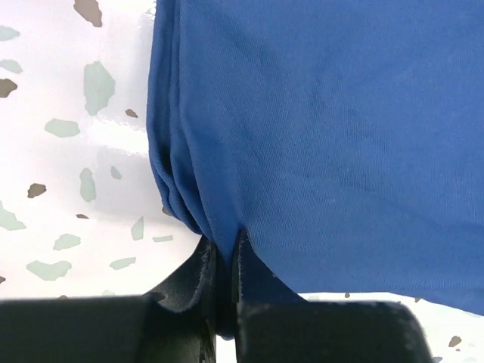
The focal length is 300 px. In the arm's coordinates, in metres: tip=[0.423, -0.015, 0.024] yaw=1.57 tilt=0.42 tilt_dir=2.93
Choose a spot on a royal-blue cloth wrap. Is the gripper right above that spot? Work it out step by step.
Royal-blue cloth wrap: pixel (340, 151)
Going straight down, the gripper lands at: (229, 223)
Error right in the image ~ 0.055 m
Error up in the image ~ 0.038 m
Image right, in the arm's axes = (cos(yaw), sin(yaw)) = (cos(1.57), sin(1.57)) = (0.001, 1.000)
Image up, in the arm's axes = (-sin(yaw), cos(yaw)) = (-1.000, 0.001)
Move = error right * image right + error up * image up = 0.055 * (0.001, 1.000) + 0.038 * (-1.000, 0.001) = (-0.038, 0.055) m
New position = tip + move = (0.423, -0.015) + (-0.038, 0.055) = (0.385, 0.040) m
Length of the move = sqrt((-0.038)**2 + 0.055**2) = 0.067 m
Lined up (within 0.02 m)? 0.067 >= 0.02, so no
